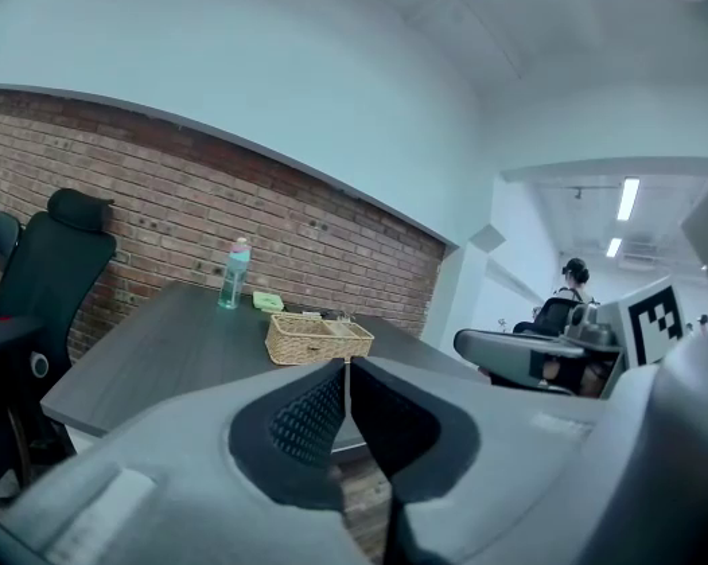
**Question:** Note to self: check how much farther the small green box @ <268, 303> is from the camera than the open wicker basket @ <314, 341>. Answer in cm. Answer in JSON.
**Answer:** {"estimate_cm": 32.9}

**Question:** What's the depth to the teal bottle @ <236, 272> (cm)? Answer in JSON.
**Answer:** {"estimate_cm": 69.9}

**Question:** depth from camera for point <361, 141>
Answer in cm. Answer in JSON.
**Answer:** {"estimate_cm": 91.0}

**Question:** What's nearer the camera in this picture, point <230, 159> or point <487, 252>? Answer in JSON.
**Answer:** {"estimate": "point <230, 159>"}

**Question:** whats closer to the camera point <284, 145> or point <427, 202>
Answer in JSON.
**Answer:** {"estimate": "point <284, 145>"}

**Question:** How far is it from the teal bottle @ <236, 272> over to the open wicker basket @ <314, 341> (cm)? Answer in JSON.
**Answer:** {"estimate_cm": 42.5}

**Question:** Range to point <447, 351> (cm)? Answer in JSON.
**Answer:** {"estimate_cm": 159.0}

